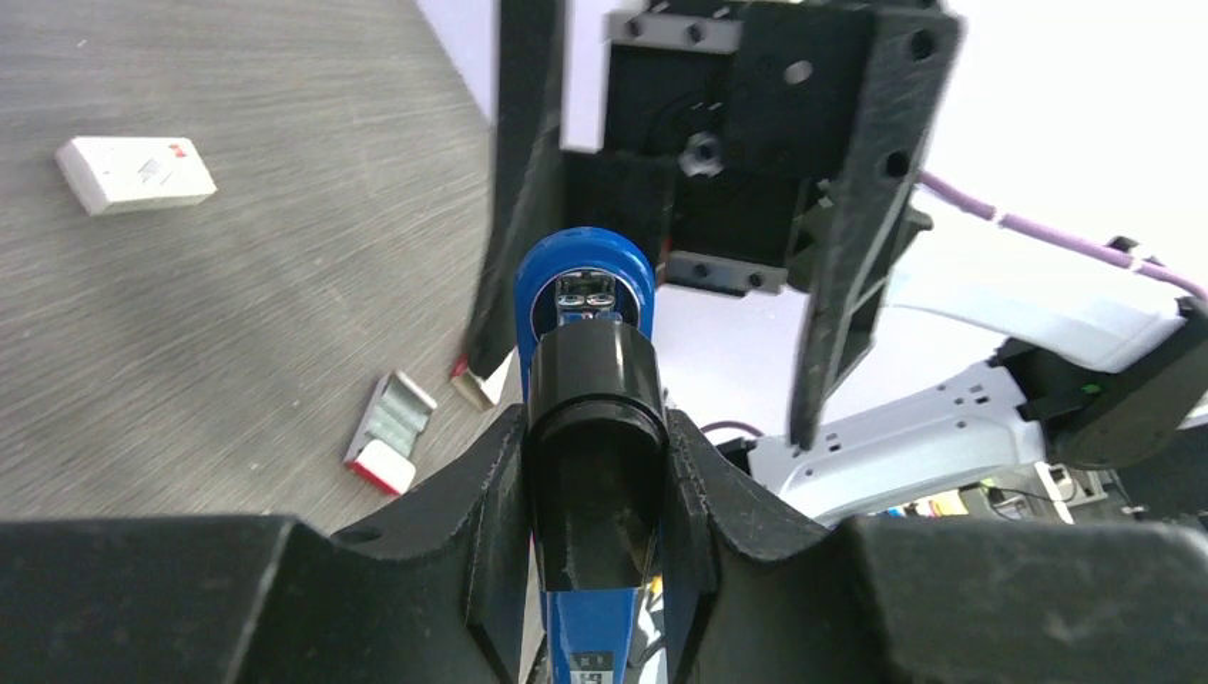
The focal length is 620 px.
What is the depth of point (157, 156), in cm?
29.8
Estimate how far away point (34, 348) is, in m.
0.239
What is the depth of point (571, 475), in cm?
11.1
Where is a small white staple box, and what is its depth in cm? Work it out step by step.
Location: (131, 174)
Edge pixels: (136, 137), (136, 210)
Apparent span = 210 - 137 = 73 px
Actual span ≈ 3.6 cm
Distance = focal length × actual span / apparent span = 620 × 3.6 / 73 = 30.6 cm
